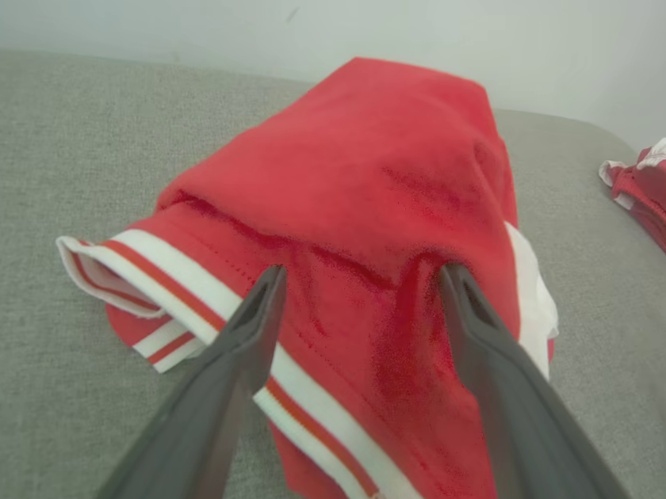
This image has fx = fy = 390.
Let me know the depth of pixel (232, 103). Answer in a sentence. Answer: Pixel (232, 103) sits 28.2 cm from the camera.
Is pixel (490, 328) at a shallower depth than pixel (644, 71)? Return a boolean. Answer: true
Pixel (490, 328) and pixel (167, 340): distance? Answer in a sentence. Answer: The distance separating pixel (490, 328) and pixel (167, 340) is roughly 12.3 cm.
